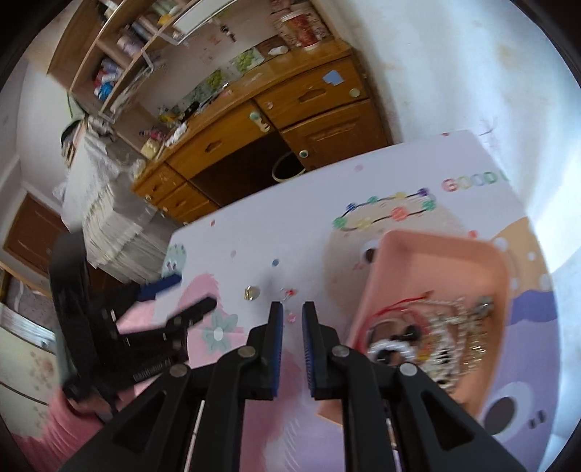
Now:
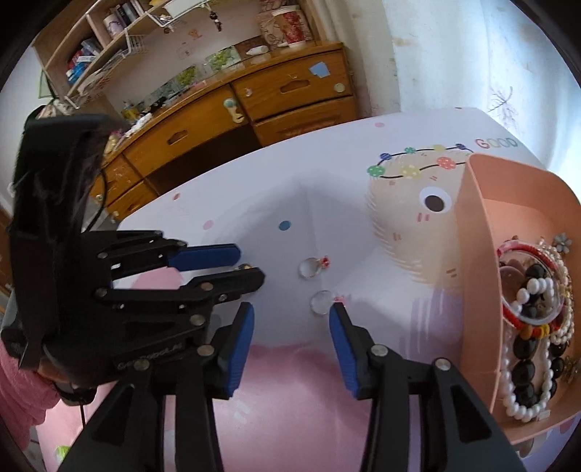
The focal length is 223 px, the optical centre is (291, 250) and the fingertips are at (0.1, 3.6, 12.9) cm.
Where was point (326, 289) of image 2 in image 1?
[288, 309]
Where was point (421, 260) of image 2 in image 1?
[345, 299]
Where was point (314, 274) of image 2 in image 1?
[284, 299]
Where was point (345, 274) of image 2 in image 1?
[299, 301]
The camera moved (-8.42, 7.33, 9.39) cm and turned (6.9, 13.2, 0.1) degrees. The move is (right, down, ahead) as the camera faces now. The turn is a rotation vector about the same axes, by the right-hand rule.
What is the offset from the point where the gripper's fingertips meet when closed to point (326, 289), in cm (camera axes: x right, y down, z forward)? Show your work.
Same point in image 1: (288, 309)
Lens distortion: small
Without the rotation = (288, 309) rotated by (-6.9, -13.2, -0.1) degrees = (234, 341)
Disparity in x = 234 - 326 = -92 px
Pixels from centre = 234 - 291 = -57 px
Depth = (focal length * move right - pixels from centre * move ahead) / disparity = (223 * (-8.42) - (-57) * 9.39) / (-92) = (-1877.66 - (-535.23)) / (-92) = -1342.43 / (-92) = 14.6 cm
Right of the camera = (x - centre x) * depth / focal length = (326 - 291) * 14.6 / 223 = 2.3 cm
Down from the camera = (y - centre y) * depth / focal length = (289 - 250) * 14.6 / 223 = 2.6 cm
From the fingertips = (right, down, depth) - fingertips = (2.3, 2.6, 14.6) - (0.1, 3.6, 12.9) = (2.2, -1.0, 1.7) cm
Would closing now pinch that exact spot? no
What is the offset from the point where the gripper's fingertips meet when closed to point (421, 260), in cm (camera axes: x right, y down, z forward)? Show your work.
Same point in image 1: (345, 299)
Lens distortion: too large to triangulate
Depth by eye ~ 13.4 cm
Right of the camera ~ 8.9 cm
Down from the camera ~ 0.7 cm
From the fingertips = (right, down, depth) - fingertips = (8.9, 0.7, 13.4) - (0.1, 3.6, 12.9) = (8.8, -2.9, 0.5) cm
Would closing now pinch that exact spot? no
